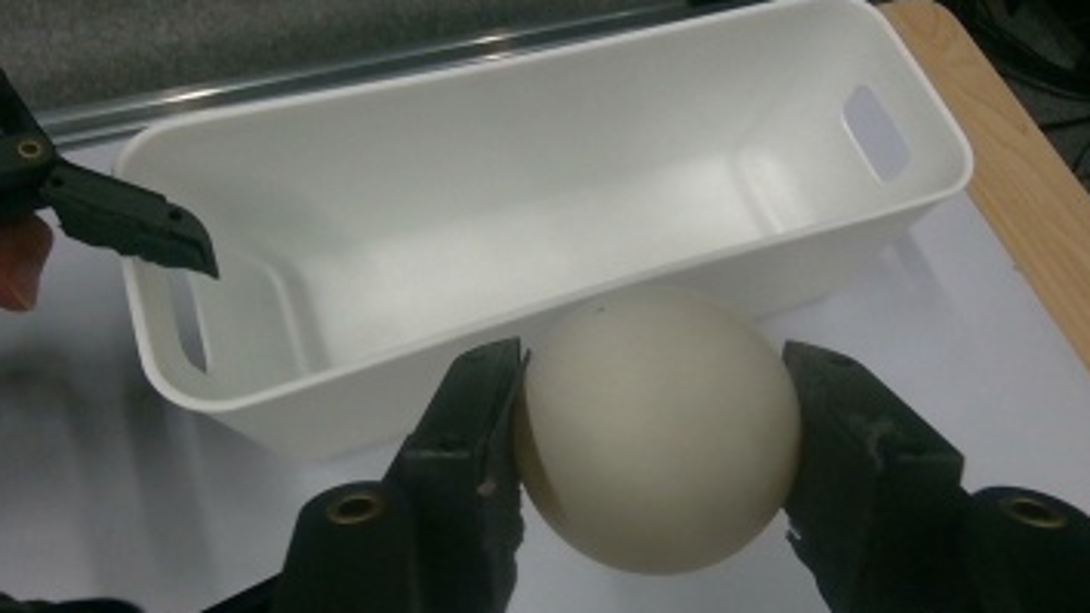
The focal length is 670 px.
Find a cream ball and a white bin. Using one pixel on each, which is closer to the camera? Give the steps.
Cream ball: pixel (651, 432), depth: about 8.4 cm
White bin: pixel (549, 189), depth: about 31.0 cm
Compare the depths: 8.4 < 31.0
Closer to the camera: cream ball
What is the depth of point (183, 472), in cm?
25.9
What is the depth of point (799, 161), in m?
0.32
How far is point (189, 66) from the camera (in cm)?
116.6
